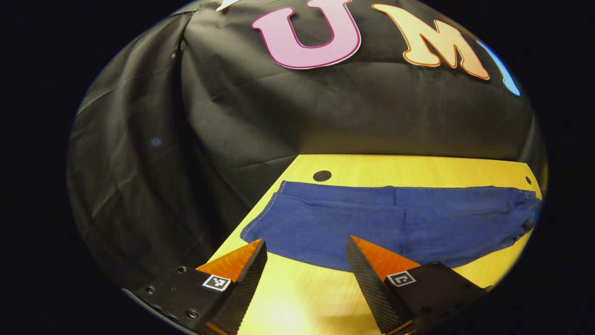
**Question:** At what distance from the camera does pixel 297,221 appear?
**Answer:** 316 millimeters

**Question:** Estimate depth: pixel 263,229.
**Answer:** 310 millimeters

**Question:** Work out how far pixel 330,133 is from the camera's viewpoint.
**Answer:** 479 millimeters

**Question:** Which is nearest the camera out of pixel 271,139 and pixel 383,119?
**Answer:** pixel 383,119

